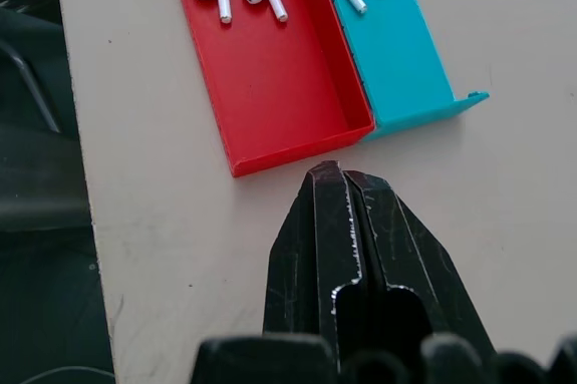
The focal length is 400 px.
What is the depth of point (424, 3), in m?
0.262
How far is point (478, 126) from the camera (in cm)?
24.9
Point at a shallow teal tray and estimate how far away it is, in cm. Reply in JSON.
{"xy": [406, 84], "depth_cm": 24.3}
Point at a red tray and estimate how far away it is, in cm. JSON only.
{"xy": [288, 99], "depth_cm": 22.2}
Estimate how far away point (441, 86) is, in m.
0.248
